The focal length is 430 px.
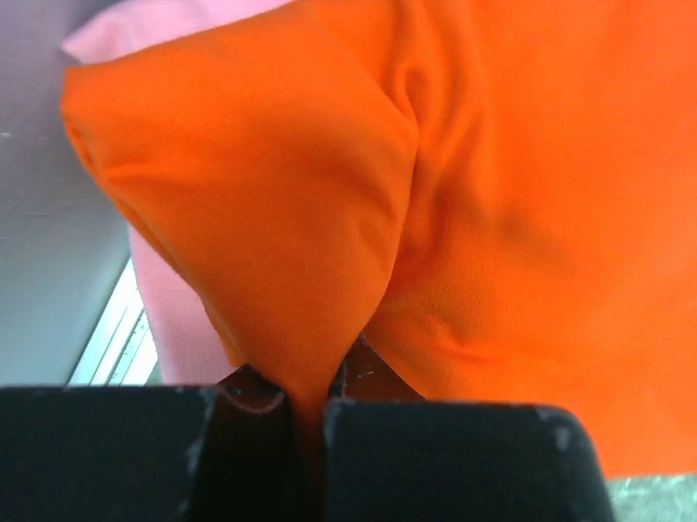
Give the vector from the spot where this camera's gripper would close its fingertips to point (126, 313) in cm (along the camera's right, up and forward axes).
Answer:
(-13.9, -1.5, 12.9)

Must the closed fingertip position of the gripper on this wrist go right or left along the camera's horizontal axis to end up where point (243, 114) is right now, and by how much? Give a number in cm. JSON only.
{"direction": "left", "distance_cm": 2.0}

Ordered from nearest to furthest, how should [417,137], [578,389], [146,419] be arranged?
[146,419] → [417,137] → [578,389]

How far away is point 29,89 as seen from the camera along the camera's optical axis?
0.371 ft

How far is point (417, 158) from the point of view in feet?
0.41

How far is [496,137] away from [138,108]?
9.9cm

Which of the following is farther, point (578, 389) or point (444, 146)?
point (578, 389)

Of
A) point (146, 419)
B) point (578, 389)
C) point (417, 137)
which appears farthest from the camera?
point (578, 389)

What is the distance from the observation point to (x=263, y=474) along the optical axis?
0.183 ft

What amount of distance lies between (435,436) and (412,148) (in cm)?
10.3

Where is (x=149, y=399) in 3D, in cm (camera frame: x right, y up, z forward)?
(-1.6, -1.1, 3.3)

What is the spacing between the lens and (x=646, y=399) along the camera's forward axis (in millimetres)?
154

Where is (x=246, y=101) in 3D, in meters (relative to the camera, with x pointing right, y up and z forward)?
(-0.025, 0.041, 0.106)

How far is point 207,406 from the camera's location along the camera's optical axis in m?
0.04

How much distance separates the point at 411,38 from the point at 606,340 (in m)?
0.12

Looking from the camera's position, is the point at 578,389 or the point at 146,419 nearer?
the point at 146,419

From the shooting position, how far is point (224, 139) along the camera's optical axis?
0.11m

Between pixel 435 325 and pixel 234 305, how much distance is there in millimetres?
65

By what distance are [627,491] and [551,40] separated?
0.40 m

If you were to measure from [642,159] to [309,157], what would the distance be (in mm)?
108

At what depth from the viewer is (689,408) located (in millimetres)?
157

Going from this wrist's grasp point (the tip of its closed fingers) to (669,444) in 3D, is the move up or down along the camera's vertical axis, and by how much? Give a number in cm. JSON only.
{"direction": "down", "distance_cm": 4.9}

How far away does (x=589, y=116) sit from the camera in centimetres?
13.2

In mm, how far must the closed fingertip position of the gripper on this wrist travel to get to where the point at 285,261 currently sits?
49

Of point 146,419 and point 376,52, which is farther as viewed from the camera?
point 376,52

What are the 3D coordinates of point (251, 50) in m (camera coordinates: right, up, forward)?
(-0.024, 0.054, 0.108)

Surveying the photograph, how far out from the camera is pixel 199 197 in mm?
105
